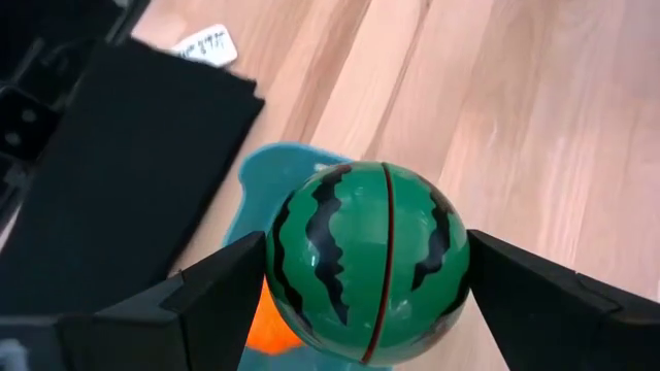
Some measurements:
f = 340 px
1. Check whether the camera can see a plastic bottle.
No
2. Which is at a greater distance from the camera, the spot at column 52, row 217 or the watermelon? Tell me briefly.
The spot at column 52, row 217 is further away.
